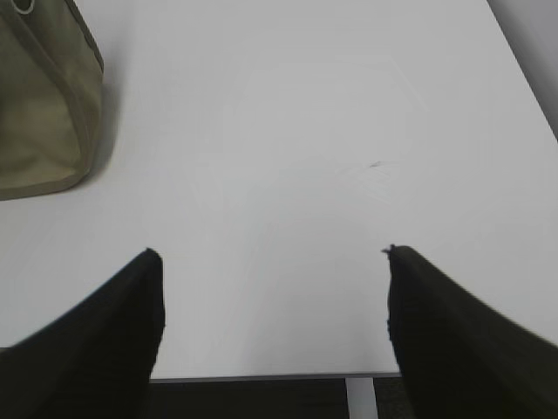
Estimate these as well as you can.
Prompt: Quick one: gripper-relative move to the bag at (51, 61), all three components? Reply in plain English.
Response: 16.5 centimetres to the left, 3.0 centimetres up and 24.1 centimetres forward in the hand's frame.

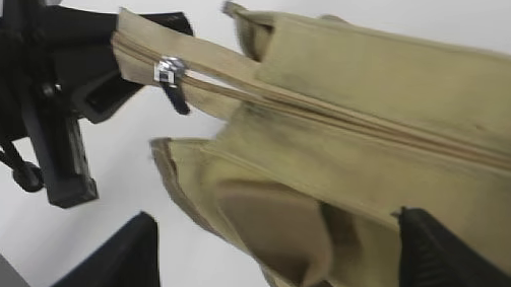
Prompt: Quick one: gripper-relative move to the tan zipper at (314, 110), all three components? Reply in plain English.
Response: 1.7 centimetres to the right, 0.0 centimetres up and 10.0 centimetres forward in the hand's frame.

